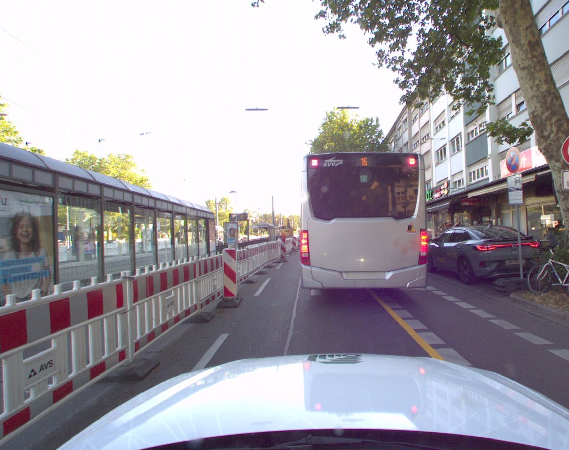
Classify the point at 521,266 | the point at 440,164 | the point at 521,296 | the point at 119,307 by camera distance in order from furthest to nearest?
the point at 440,164, the point at 521,266, the point at 521,296, the point at 119,307

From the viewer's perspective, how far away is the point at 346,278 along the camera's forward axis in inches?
247

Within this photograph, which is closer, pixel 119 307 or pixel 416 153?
pixel 119 307

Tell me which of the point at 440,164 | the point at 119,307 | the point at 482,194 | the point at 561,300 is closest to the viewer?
the point at 119,307

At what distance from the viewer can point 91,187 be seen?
7.66 meters

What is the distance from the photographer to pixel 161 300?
4.76 metres

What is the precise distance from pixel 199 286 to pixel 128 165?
73658mm

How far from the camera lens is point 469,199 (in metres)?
18.9

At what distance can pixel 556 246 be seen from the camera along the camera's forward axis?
574 centimetres

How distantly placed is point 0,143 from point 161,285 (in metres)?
3.76

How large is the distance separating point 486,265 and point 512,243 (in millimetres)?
838

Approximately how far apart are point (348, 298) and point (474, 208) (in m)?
18.4

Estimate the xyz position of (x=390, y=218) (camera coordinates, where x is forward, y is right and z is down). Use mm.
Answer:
(6145, 2087, -119)

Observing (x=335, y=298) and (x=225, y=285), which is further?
(x=225, y=285)

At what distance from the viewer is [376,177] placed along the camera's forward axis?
622cm

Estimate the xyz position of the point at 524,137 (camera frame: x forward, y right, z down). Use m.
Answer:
(6.35, 5.12, -1.85)

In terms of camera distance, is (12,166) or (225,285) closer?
(12,166)

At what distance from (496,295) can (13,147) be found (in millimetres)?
9653

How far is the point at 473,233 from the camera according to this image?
8.30 m

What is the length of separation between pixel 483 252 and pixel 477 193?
10.0 metres

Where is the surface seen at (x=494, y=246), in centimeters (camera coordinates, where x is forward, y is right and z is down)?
(764, 532, 54)

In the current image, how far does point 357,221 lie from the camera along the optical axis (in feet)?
20.4

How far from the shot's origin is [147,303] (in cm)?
431
